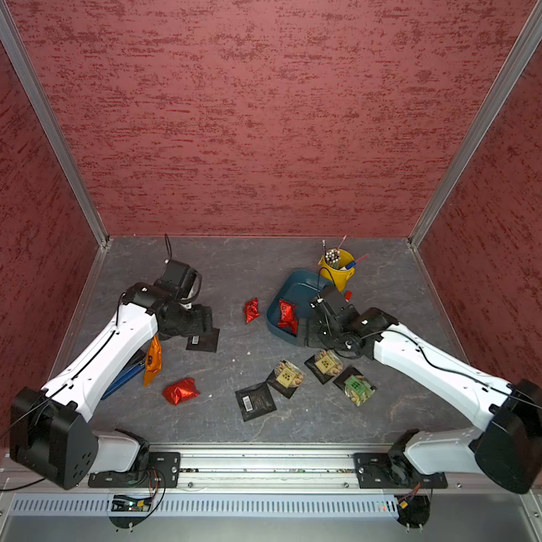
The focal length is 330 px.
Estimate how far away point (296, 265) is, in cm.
115.9
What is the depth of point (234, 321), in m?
1.011
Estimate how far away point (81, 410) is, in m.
0.419
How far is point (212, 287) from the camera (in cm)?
108.1
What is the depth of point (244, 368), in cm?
91.5
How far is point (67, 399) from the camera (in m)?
0.420
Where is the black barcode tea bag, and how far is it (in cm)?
(256, 400), 85.8 cm
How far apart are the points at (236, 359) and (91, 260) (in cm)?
67.4
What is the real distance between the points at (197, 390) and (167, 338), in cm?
23.0
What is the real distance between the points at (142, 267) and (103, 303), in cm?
17.8
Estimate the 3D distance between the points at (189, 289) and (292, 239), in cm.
65.9
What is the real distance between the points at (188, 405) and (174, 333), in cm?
27.9
